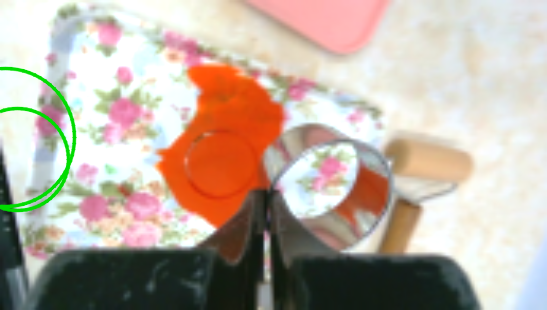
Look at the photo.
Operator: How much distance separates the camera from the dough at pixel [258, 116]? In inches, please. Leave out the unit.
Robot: 10.3
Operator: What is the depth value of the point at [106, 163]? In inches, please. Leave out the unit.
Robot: 9.4
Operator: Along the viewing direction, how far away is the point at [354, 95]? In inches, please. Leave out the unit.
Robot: 11.3
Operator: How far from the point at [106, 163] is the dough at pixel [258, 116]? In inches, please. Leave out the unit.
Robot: 5.5
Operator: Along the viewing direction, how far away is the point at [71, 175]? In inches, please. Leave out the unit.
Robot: 9.2
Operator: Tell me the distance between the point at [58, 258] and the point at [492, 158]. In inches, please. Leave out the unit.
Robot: 18.4
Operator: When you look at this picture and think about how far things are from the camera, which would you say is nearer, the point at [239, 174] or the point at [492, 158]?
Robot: point at [239, 174]
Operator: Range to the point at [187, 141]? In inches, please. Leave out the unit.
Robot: 9.9
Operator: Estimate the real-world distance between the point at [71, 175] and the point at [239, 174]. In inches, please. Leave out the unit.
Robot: 5.7
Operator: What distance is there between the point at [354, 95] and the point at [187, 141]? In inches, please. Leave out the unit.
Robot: 6.8
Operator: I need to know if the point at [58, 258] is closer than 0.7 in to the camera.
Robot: No
